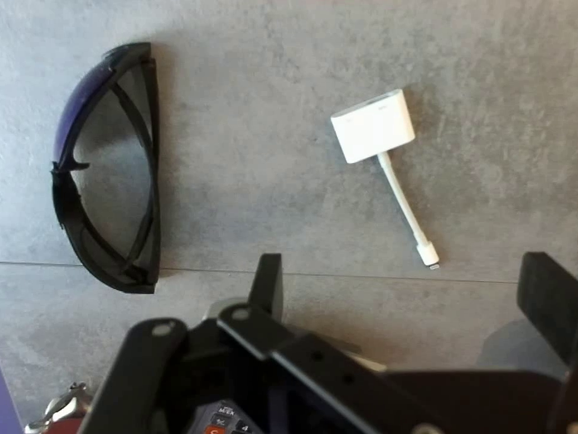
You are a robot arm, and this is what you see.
### What's the z-distance of the spot at pixel 490,383 from the camera? Report lengths in inches. Roughly is fine. Digits only.
4

### How far away does the spot at pixel 485,261 sit from the point where this was shot? Report lengths in inches. Roughly is fine. Digits only.
11

### Check: the spot at pixel 62,320 nearer than 6 inches to camera? Return a boolean.
false

### Estimate depth: the spot at pixel 182,102. Report lengths in inches. Roughly is fine. Digits only.
9

### What's the range from the camera to the spot at pixel 146,257? Report lengths in inches. Roughly is fine. Digits only.
10

### From the camera, how far is the spot at pixel 173,276? Report lengths in inches. Roughly is fine. Digits only.
11

### From where this photo was taken, how far away is the spot at pixel 40,26? Report lengths in inches. Roughly is fine. Digits only.
8

